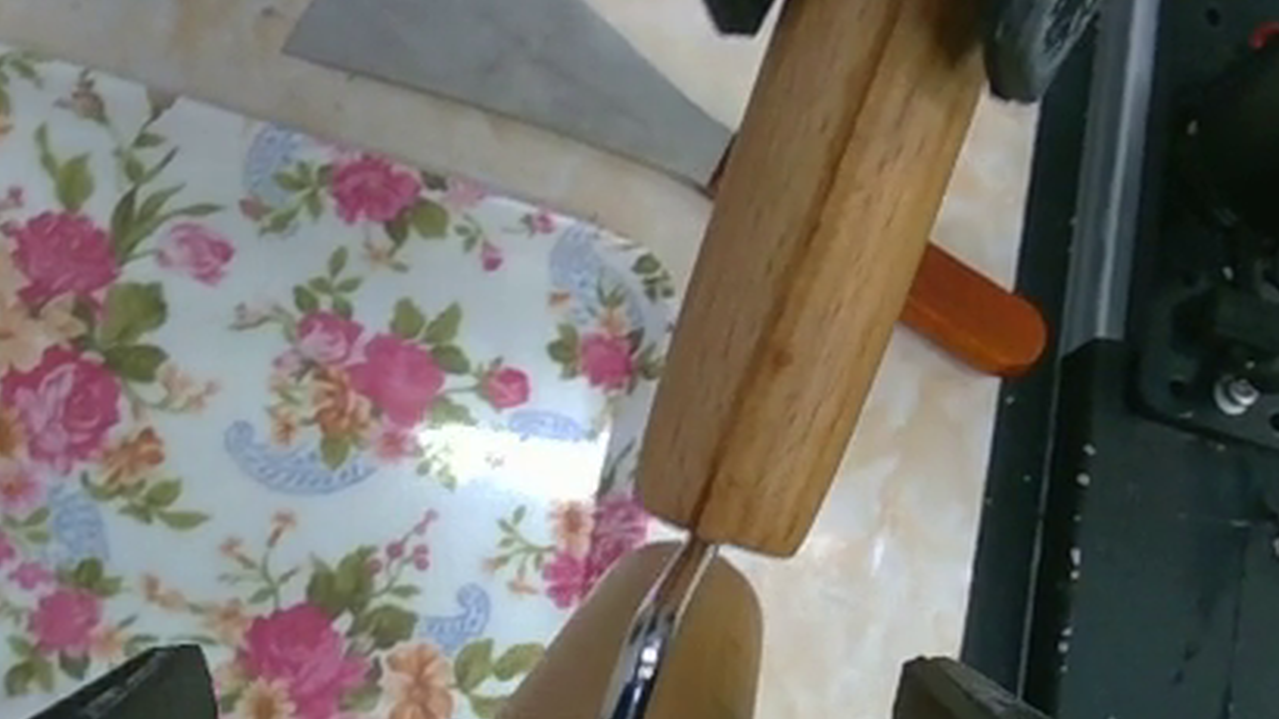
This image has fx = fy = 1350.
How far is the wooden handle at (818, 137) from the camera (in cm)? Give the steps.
True size ≈ 2.3 cm
Opposite edges: (748, 112), (944, 183)
Apparent size = sqrt((944 - 748)^2 + (183 - 112)^2) = 208 px
Depth = focal length * true size / apparent size = 1350 * 2.3 / 208 = 14.9 cm
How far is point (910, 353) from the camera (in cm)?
42.2
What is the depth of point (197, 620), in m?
0.342
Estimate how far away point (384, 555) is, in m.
0.359
